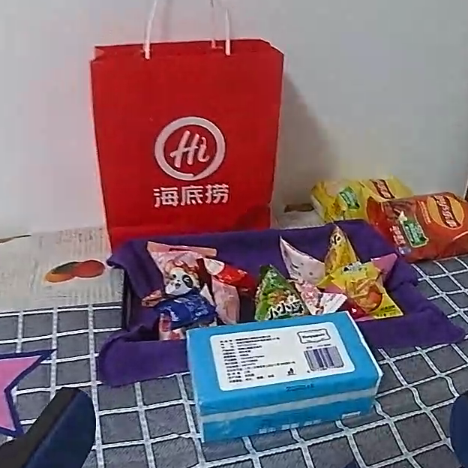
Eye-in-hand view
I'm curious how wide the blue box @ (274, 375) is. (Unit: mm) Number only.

96

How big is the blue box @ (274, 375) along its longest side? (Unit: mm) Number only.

155

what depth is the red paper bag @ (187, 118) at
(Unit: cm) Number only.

51.3

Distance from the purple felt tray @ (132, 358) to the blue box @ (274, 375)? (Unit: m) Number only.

0.142

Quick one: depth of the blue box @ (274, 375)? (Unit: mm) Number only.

369

